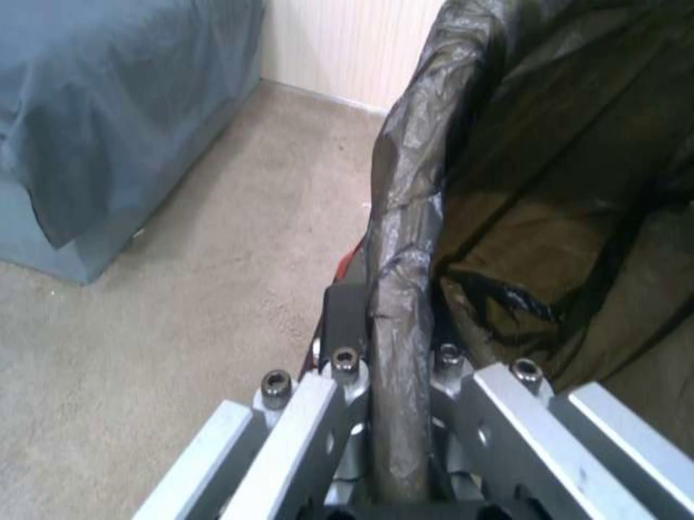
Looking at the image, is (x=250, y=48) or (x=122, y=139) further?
(x=250, y=48)

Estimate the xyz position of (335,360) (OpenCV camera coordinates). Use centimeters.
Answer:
(-0.2, 2.1, 10.5)

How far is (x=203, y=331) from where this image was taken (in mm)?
591

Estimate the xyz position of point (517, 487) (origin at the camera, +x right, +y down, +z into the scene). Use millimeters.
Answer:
(38, 36, 77)

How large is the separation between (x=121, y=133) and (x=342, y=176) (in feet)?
1.71

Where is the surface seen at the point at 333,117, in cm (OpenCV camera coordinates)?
(-3.2, -34.7, 111.0)

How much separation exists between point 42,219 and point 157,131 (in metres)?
0.20

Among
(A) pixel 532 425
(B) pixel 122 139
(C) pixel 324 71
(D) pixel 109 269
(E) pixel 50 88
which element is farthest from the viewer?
(C) pixel 324 71

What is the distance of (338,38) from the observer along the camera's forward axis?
108.1cm

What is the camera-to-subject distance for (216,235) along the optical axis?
2.385 ft

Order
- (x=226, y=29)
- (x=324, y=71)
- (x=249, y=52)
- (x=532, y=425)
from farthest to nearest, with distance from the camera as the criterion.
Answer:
(x=324, y=71) → (x=249, y=52) → (x=226, y=29) → (x=532, y=425)

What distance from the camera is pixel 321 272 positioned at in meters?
0.71

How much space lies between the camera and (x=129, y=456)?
0.46 metres

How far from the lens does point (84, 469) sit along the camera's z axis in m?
0.44

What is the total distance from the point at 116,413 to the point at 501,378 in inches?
21.77

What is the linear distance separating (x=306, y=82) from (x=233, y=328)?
78.2 cm

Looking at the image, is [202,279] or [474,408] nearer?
[474,408]

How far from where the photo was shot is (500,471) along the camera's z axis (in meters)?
0.08

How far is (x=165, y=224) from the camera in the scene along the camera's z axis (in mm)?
720

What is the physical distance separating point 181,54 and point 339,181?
413 millimetres

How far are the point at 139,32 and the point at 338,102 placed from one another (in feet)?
2.37

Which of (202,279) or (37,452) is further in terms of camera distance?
(202,279)

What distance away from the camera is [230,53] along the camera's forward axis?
810 mm
